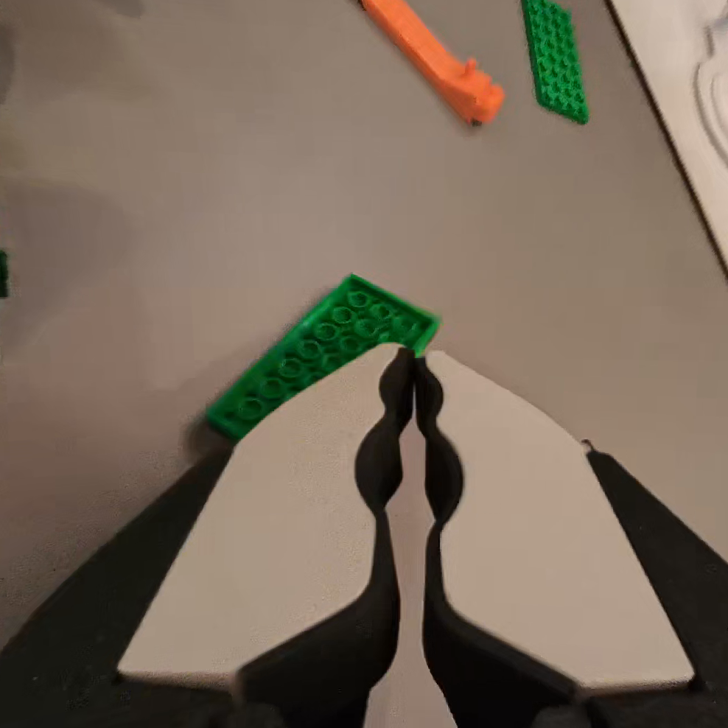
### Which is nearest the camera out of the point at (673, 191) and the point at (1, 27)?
the point at (1, 27)

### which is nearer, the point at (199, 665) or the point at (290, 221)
the point at (199, 665)

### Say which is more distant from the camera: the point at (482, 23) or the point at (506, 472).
the point at (482, 23)

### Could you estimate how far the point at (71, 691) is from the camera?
6.2cm

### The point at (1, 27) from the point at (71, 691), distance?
16.9cm

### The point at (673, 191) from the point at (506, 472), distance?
30.0cm

